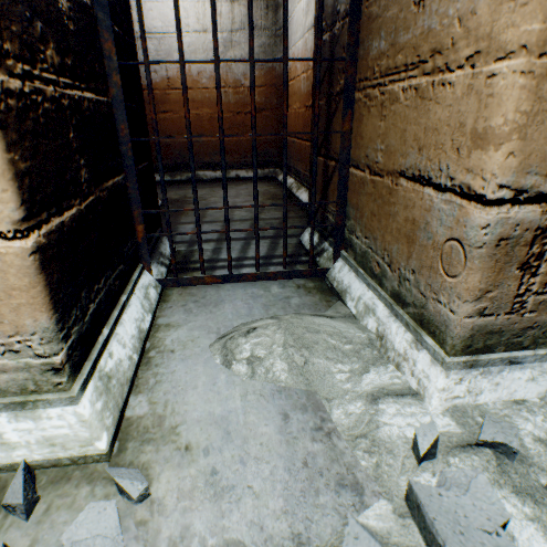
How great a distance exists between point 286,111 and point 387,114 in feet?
1.62

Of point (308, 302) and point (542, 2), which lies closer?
point (542, 2)

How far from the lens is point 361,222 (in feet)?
5.51

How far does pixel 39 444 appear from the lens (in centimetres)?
89

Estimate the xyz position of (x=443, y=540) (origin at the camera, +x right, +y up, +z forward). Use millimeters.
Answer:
(313, -495, 656)

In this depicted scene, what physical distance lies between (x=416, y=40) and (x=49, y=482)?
1.65 metres

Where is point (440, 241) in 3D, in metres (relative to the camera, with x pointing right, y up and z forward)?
(0.50, 0.09, 1.09)

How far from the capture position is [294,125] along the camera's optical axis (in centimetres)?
440

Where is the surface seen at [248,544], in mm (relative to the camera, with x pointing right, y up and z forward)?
(-56, -584, 743)

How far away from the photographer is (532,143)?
0.85 meters

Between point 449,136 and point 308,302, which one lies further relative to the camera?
point 308,302

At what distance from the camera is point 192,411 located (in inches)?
43.0

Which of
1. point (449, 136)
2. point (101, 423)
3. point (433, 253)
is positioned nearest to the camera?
point (101, 423)

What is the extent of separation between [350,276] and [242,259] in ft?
2.70

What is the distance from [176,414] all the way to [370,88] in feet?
4.77

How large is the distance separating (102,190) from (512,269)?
4.48ft

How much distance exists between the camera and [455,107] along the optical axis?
0.99 m

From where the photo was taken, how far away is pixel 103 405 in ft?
3.29

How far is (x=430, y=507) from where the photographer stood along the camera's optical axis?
741mm

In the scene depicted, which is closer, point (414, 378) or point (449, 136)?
point (449, 136)

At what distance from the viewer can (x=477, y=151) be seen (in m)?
0.91

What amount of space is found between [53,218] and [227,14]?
16.7 ft

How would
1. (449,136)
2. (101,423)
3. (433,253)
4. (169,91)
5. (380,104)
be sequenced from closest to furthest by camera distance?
1. (101,423)
2. (449,136)
3. (433,253)
4. (380,104)
5. (169,91)
